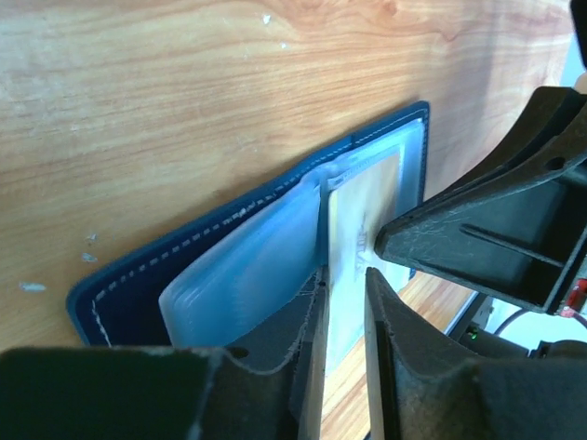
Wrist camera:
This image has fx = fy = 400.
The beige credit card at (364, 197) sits 31 mm from the gripper's fingertips.
